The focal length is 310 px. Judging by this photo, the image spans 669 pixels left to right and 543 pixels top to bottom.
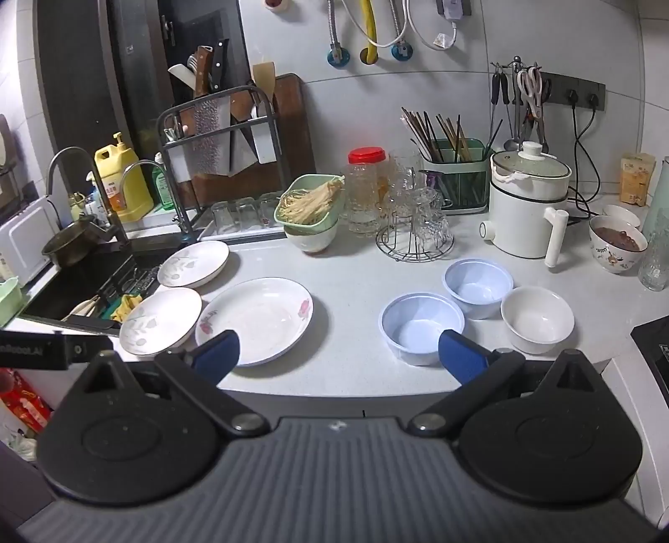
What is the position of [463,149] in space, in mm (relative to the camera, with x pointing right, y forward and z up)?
(281, 635, 241)

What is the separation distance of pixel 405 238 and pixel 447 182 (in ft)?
0.586

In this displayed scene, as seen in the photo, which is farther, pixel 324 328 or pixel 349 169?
pixel 349 169

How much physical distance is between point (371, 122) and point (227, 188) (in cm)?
41.4

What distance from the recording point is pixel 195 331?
1.494 feet

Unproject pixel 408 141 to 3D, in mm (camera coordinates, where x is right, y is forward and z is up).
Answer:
(181, 751, 297)

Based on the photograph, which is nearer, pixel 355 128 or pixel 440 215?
pixel 440 215

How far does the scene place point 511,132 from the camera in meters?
0.663

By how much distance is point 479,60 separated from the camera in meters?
0.612

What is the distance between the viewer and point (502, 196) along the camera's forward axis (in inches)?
20.65

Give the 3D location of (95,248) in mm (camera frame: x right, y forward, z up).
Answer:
(-936, 919, 27)

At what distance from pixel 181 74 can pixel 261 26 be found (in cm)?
24.1

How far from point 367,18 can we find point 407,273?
0.569 m

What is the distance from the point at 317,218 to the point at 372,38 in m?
0.434

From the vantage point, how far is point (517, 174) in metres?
0.470

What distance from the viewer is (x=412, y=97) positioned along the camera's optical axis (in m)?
0.691

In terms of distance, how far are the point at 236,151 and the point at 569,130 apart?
90.8 cm

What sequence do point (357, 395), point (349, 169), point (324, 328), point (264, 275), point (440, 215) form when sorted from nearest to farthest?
point (357, 395) < point (324, 328) < point (440, 215) < point (264, 275) < point (349, 169)

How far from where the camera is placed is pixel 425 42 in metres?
0.567

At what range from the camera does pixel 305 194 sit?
0.633 m

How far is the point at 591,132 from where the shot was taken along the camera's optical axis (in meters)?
0.644

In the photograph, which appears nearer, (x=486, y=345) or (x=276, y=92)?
(x=486, y=345)

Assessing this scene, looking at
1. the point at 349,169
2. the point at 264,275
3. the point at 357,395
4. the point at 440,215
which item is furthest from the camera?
the point at 349,169
